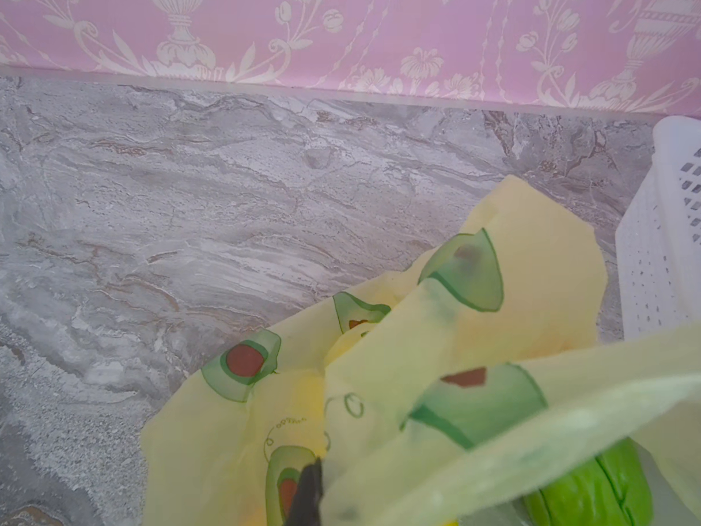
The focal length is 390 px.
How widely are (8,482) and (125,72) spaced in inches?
15.82

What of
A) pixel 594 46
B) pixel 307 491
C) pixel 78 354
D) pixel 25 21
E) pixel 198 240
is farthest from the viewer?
pixel 594 46

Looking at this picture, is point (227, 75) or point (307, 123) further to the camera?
point (227, 75)

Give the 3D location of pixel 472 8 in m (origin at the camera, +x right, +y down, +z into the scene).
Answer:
(0.131, -0.261, 0.435)

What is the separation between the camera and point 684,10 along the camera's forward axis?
47.2 cm

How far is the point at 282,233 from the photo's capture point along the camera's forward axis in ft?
1.133

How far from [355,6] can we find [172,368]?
382 millimetres

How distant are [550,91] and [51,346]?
61.2 cm

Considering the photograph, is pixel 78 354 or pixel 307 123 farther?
pixel 307 123

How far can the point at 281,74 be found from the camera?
0.466 metres

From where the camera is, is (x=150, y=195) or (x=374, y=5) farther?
(x=374, y=5)

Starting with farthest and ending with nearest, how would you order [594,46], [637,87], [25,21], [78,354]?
[637,87] → [594,46] → [25,21] → [78,354]

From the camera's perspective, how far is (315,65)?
0.464 meters

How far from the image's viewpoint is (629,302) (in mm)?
351

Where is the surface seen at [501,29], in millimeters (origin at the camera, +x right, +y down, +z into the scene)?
(172, -251, 459)

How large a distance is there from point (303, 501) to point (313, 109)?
42.2cm

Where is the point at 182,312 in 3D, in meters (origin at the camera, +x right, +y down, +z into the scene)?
(-0.130, 0.035, 0.290)

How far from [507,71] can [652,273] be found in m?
0.302

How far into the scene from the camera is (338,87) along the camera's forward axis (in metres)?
0.489

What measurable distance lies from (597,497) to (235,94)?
1.471 ft

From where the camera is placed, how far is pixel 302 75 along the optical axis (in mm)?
470

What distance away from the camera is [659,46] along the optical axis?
506 mm

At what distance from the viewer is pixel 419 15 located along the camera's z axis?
1.421 ft
